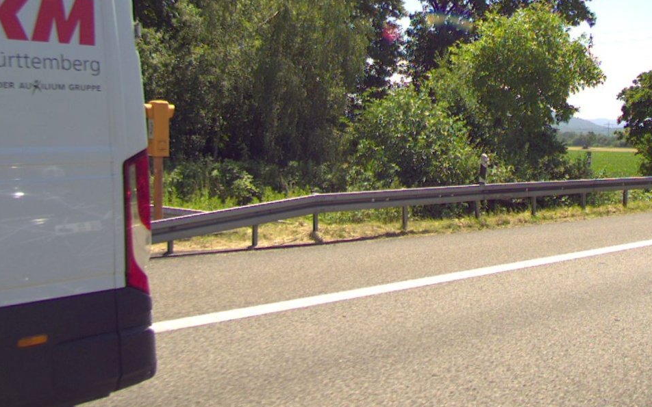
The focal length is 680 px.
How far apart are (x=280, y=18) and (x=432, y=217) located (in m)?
17.5

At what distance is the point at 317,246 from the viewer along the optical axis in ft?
34.0

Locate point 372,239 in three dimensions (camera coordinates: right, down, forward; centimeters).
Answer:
(76, 56, 1102)

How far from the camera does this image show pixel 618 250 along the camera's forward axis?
9.76m

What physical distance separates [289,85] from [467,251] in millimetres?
19170

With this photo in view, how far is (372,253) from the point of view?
9.58 m

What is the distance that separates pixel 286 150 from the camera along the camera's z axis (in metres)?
29.5

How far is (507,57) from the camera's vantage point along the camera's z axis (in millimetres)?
19656

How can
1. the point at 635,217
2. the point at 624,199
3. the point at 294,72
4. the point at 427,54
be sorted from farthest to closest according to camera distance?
the point at 427,54
the point at 294,72
the point at 624,199
the point at 635,217

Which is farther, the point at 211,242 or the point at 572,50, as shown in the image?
the point at 572,50

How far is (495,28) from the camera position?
20.4 metres

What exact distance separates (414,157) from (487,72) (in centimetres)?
627

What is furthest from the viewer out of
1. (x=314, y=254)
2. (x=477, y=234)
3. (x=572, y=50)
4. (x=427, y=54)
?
(x=427, y=54)

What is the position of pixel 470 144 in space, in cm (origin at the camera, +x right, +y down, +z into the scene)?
(355, -137, 1633)

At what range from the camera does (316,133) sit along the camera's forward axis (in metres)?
28.7

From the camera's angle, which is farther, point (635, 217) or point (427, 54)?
point (427, 54)

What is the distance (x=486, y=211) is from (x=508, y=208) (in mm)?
2404

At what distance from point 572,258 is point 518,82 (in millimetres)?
12630

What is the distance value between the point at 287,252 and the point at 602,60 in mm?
15685

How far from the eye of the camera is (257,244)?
34.4 ft

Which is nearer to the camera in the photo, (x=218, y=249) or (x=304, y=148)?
(x=218, y=249)

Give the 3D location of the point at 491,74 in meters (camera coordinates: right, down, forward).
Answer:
(5.02, -3.76, 20.08)

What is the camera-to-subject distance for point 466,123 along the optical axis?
18.3 metres
